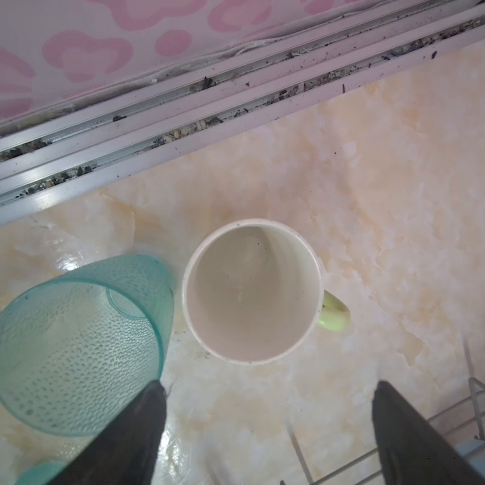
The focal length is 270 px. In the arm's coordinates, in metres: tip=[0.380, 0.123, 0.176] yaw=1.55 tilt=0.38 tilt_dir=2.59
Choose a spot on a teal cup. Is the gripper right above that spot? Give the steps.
Teal cup: pixel (78, 340)
Where the gripper would land: (228, 275)
Error right in the picture ≈ -0.107 m
Error up in the picture ≈ -0.026 m
Picture right, in the arm's axes = (cos(yaw), sin(yaw)) = (cos(1.55), sin(1.55)) = (0.021, 1.000)
Picture up, in the arm's axes = (-sin(yaw), cos(yaw)) = (-1.000, 0.021)
Move = error right × picture right + error up × picture up = -0.107 × (0.021, 1.000) + (-0.026) × (-1.000, 0.021) = (0.024, -0.108) m
New position = tip + move = (0.380, 0.123) + (0.024, -0.108) = (0.404, 0.015) m
Length of the move = √(0.024² + (-0.108)²) = 0.111 m
Lined up (within 0.02 m)? 0.111 ≥ 0.02, so no
